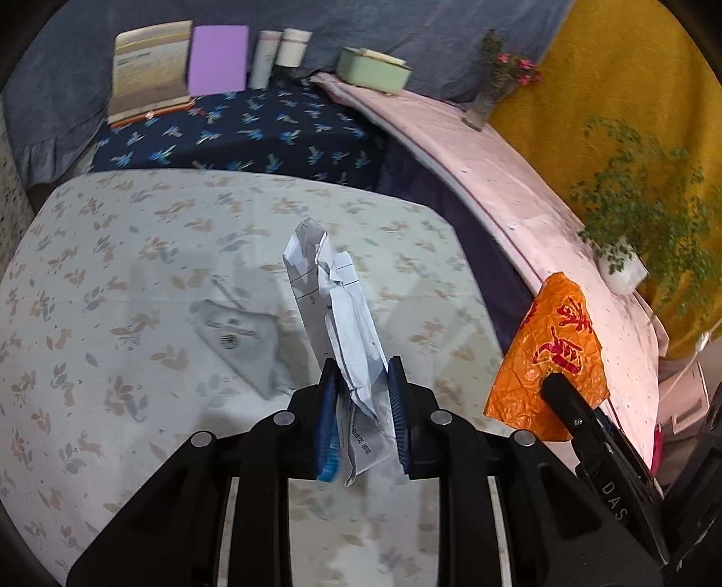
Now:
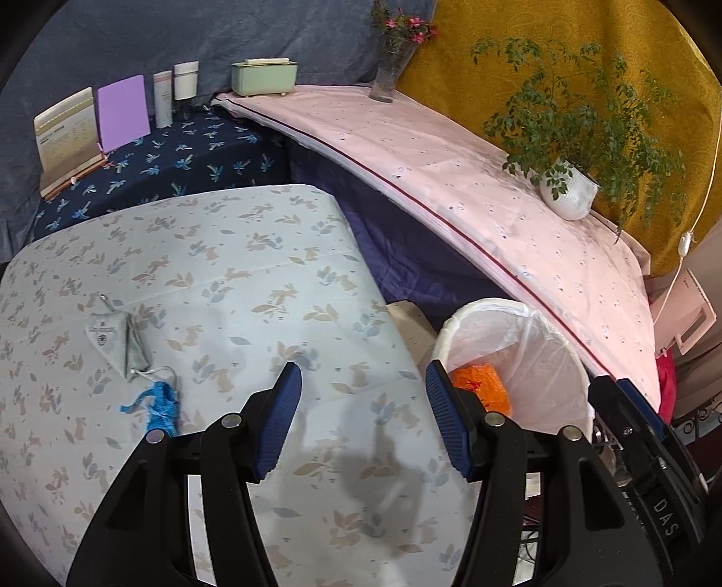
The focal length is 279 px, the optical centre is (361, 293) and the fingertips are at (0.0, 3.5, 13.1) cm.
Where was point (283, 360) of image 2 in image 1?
[437, 393]
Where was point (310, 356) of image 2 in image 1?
[457, 392]
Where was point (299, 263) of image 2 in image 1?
[443, 298]
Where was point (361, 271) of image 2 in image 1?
[487, 316]
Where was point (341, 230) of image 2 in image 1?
[469, 270]
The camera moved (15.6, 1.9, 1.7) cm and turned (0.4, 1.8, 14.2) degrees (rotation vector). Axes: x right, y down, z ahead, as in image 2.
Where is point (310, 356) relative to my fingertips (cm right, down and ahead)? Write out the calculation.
In image 1: (457, 392)
Lens distortion: too large to triangulate
Estimated depth ≈ 24.2 cm
Right of the camera ≈ -4.6 cm
Down from the camera ≈ 5.7 cm
From the fingertips = (right, down, depth) - fingertips = (-4.6, 5.7, 24.2) - (0.0, 3.5, 13.1) = (-4.6, 2.2, 11.1) cm
If I closed now, would that point be between the fingertips? no
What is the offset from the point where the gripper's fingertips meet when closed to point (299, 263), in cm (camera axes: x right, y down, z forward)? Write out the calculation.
In image 1: (443, 298)
Lens distortion: small
Corrected for the turn = (443, 298) rotated by (-0.4, -1.8, -14.2) degrees = (433, 281)
Disparity in x = 433 - 299 = 134 px
Pixels from centre = 433 - 361 = 72 px
Depth = (focal length × move right - pixels from centre × move ahead) / disparity = (279 × 15.6 - 72 × 1.7) / 134 = (4352.4 - 122.4) / 134 = 4230 / 134 = 31.6 cm
Right of the camera ≈ -7.2 cm
Down from the camera ≈ -3.4 cm
From the fingertips = (right, down, depth) - fingertips = (-7.2, -3.4, 31.6) - (0.0, 3.5, 13.1) = (-7.2, -6.9, 18.5) cm
If I closed now, would that point be between the fingertips? no
